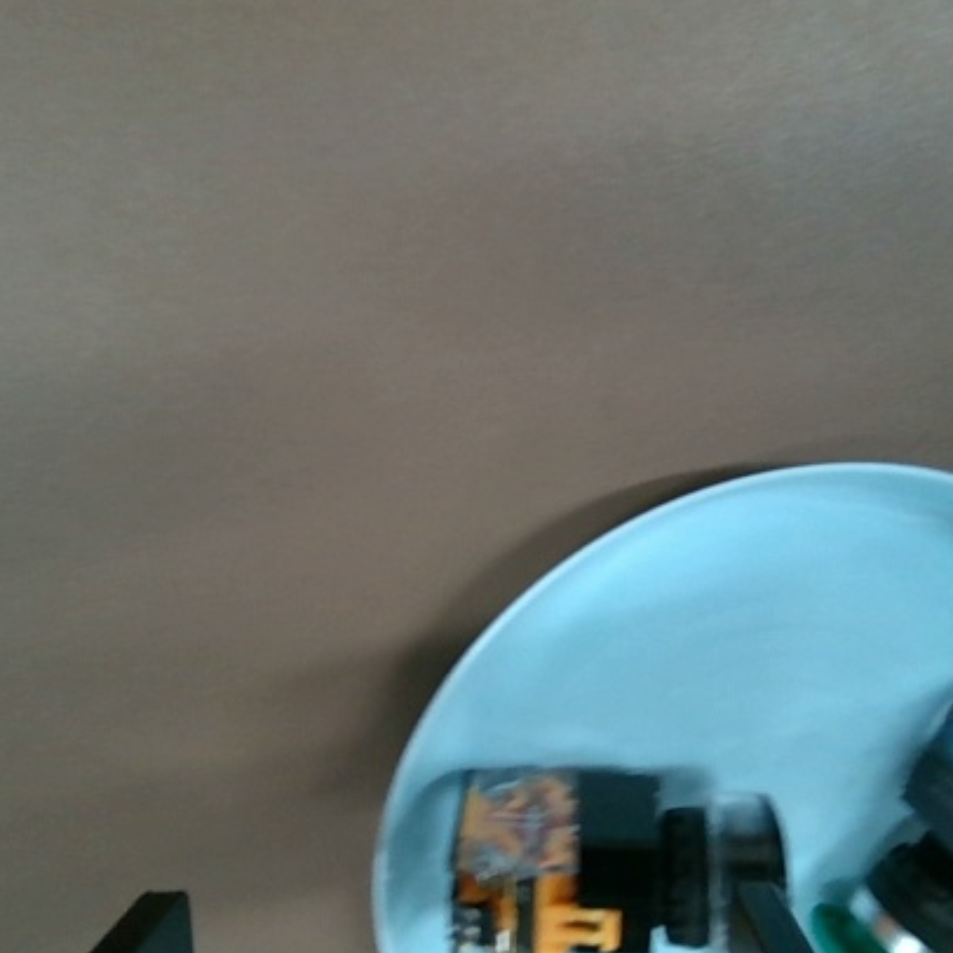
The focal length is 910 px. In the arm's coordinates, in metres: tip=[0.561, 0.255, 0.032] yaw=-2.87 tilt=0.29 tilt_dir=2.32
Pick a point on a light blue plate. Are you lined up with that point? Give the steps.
Light blue plate: pixel (768, 634)
Spot straight below the gripper: (458, 833)
Error right in the picture ~ 0.074 m
Error up in the picture ~ 0.027 m
Picture right, in the arm's axes = (cos(yaw), sin(yaw)) = (cos(-2.87), sin(-2.87)) = (-0.963, -0.268)
Picture up, in the arm's axes = (-sin(yaw), cos(yaw)) = (0.268, -0.963)
Move = error right * picture right + error up * picture up = 0.074 * (-0.963, -0.268) + 0.027 * (0.268, -0.963) = (-0.064, -0.046) m
New position = tip + move = (0.561, 0.255) + (-0.064, -0.046) = (0.497, 0.209) m
Distance to move = sqrt((-0.064)**2 + (-0.046)**2) = 0.079 m
Lined up (within 0.02 m)? 0.079 >= 0.02, so no
